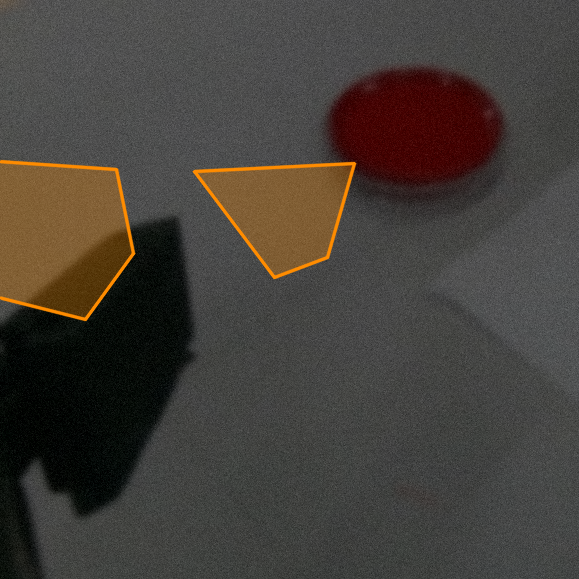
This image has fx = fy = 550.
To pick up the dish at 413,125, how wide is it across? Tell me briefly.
Width-wise, the dish at 413,125 comes in at 7.6 cm.
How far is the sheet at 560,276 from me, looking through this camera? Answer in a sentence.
Judging by eye, the sheet at 560,276 is 20.7 cm from the camera.
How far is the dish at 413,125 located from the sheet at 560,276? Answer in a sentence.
The Euclidean distance from the dish at 413,125 to the sheet at 560,276 measures 9.2 cm.
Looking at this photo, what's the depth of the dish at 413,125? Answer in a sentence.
From the lens, the dish at 413,125 is about 23.9 cm away.
